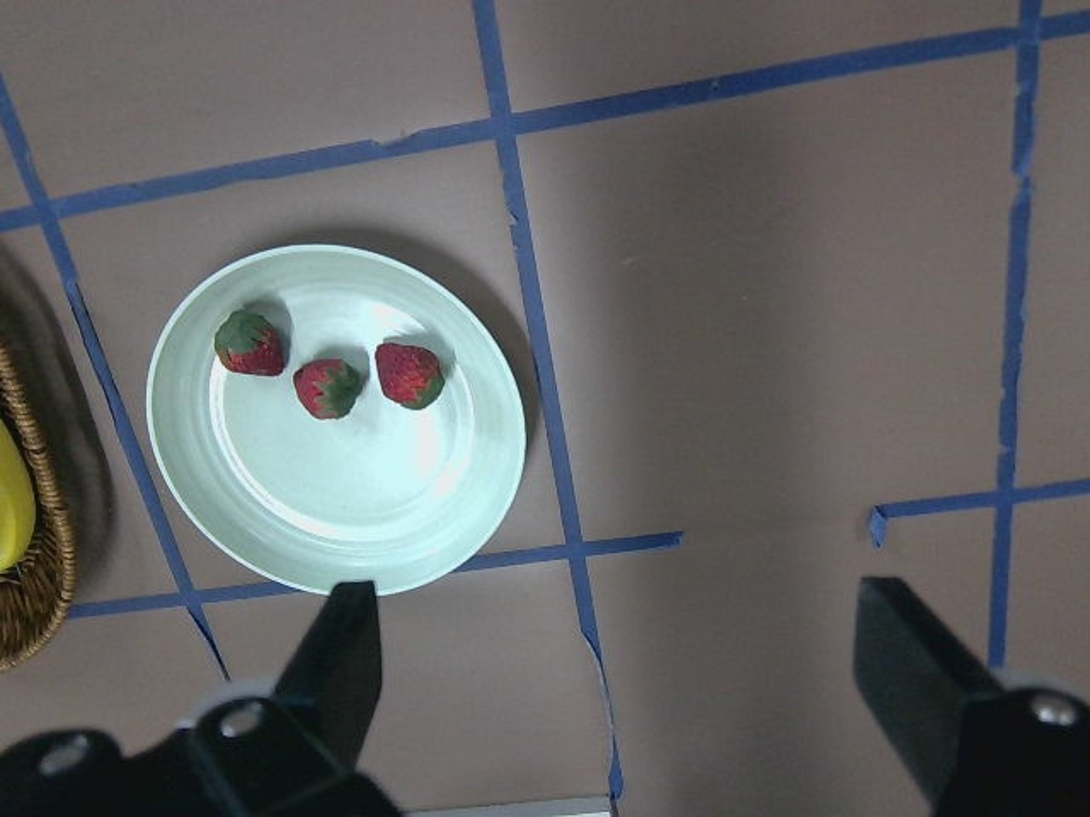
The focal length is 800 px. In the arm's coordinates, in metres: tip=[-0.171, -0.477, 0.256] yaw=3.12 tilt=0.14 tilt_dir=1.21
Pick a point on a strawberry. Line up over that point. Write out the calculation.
Strawberry: pixel (411, 378)
Going straight down, the gripper lands at: (616, 310)
Gap right in the picture ≈ -0.099 m
Gap up in the picture ≈ -0.026 m
Picture right, in the arm's axes = (cos(yaw), sin(yaw)) = (cos(3.12), sin(3.12)) = (-1.000, 0.022)
Picture up, in the arm's axes = (-sin(yaw), cos(yaw)) = (-0.022, -1.000)
Move = gap right × picture right + gap up × picture up = -0.099 × (-1.000, 0.022) + (-0.026) × (-0.022, -1.000) = (0.100, 0.024) m
Target = tip + move = (-0.171, -0.477) + (0.100, 0.024) = (-0.071, -0.453) m
Length of the move = √(0.100² + 0.024²) = 0.103 m
Lined up already (within 0.02 m)? 0.103 ≥ 0.02, so no
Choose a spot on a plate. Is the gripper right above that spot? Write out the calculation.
Plate: pixel (384, 494)
Going straight down, the gripper lands at: (616, 310)
Gap right in the picture ≈ -0.127 m
Gap up in the picture ≈ -0.102 m
Picture right, in the arm's axes = (cos(yaw), sin(yaw)) = (cos(3.12), sin(3.12)) = (-1.000, 0.022)
Picture up, in the arm's axes = (-sin(yaw), cos(yaw)) = (-0.022, -1.000)
Move = gap right × picture right + gap up × picture up = -0.127 × (-1.000, 0.022) + (-0.102) × (-0.022, -1.000) = (0.129, 0.099) m
Target = tip + move = (-0.171, -0.477) + (0.129, 0.099) = (-0.042, -0.378) m
Length of the move = √(0.129² + 0.099²) = 0.163 m
Lined up (within 0.02 m)? 0.163 ≥ 0.02, so no
